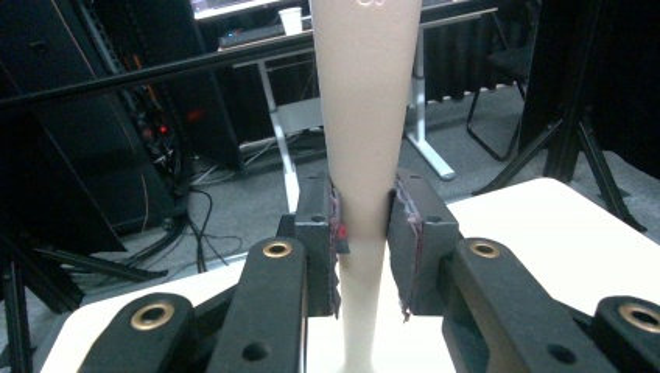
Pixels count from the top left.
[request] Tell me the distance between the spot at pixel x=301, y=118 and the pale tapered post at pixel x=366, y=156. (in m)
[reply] It comes to 1.604 m.
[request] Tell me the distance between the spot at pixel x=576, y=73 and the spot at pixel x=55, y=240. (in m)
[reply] It comes to 2.106 m.
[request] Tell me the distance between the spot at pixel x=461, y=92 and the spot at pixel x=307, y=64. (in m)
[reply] It comes to 1.228 m.
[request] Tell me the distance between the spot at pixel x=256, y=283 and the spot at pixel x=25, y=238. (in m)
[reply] It comes to 1.402 m.
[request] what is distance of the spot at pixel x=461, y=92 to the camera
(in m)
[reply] 2.356 m or so.
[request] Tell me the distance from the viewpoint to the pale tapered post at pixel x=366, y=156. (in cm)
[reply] 8.4 cm, roughly.
